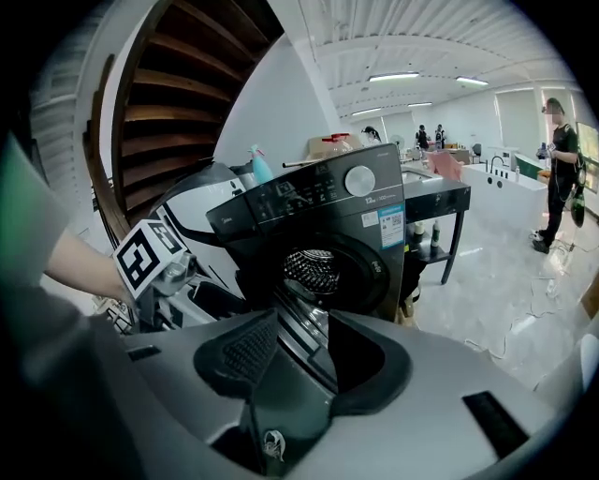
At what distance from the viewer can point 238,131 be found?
1.37m

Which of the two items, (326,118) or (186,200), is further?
(326,118)

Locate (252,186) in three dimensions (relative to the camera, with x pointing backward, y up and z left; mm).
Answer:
(-1201, 512, 451)

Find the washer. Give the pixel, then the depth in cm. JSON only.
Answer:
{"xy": [322, 210], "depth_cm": 33.2}

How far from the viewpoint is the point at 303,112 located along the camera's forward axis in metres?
1.26

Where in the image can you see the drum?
(314,266)

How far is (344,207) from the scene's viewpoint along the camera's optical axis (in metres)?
0.32

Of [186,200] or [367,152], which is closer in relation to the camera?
[367,152]

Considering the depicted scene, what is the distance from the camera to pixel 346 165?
0.28 meters

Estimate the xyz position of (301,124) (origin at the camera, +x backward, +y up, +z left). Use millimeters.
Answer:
(-1336, 1344, -2)

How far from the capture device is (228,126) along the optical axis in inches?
52.38

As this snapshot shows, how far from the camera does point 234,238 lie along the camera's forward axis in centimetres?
44.8

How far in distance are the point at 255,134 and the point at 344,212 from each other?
1.74m

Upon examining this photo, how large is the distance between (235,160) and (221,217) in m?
1.61

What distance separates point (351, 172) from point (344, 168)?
21 mm

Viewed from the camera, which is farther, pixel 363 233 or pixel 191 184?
pixel 191 184

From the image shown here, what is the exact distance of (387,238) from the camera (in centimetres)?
33.7

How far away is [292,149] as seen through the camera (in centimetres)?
149.3

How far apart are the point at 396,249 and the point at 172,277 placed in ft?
1.56
